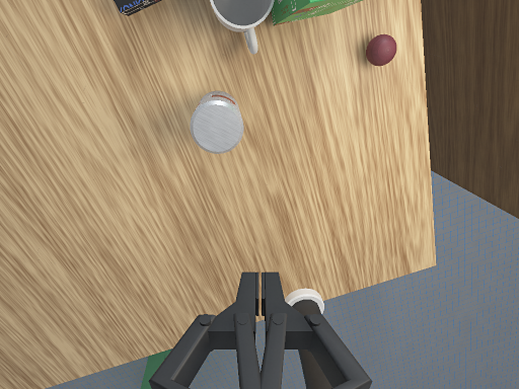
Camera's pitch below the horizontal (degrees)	65
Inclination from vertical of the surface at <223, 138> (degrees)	90
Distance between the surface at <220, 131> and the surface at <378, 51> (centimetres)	25.9
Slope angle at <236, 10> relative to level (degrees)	0
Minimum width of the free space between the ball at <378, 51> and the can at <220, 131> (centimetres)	20.6
